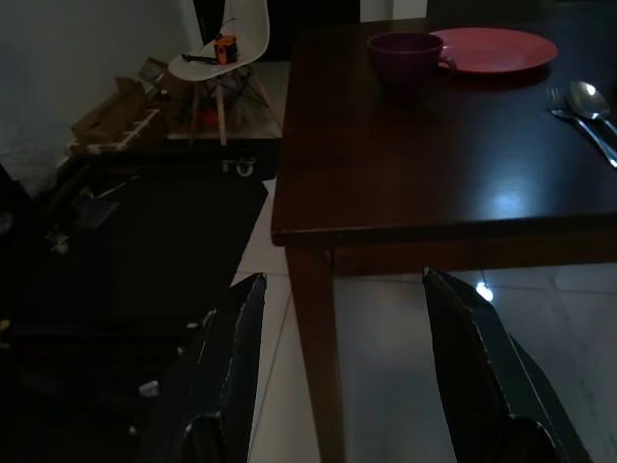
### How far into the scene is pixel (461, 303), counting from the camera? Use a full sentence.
Pixel (461, 303) is at a depth of 0.089 m.

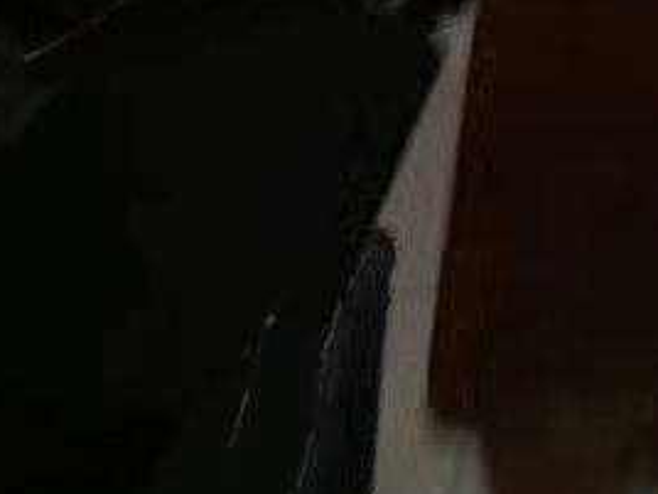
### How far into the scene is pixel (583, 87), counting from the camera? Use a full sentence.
Pixel (583, 87) is at a depth of 0.331 m.

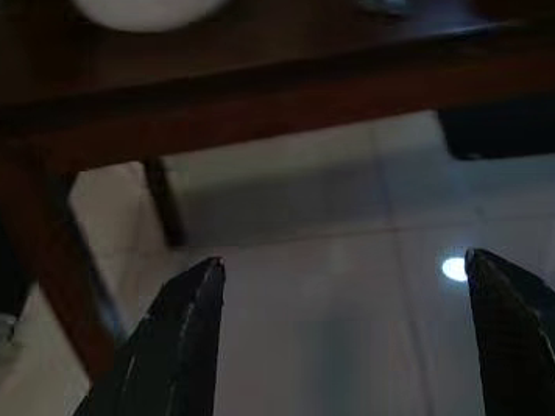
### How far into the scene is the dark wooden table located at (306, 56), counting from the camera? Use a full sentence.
The dark wooden table located at (306, 56) is at a depth of 0.458 m.

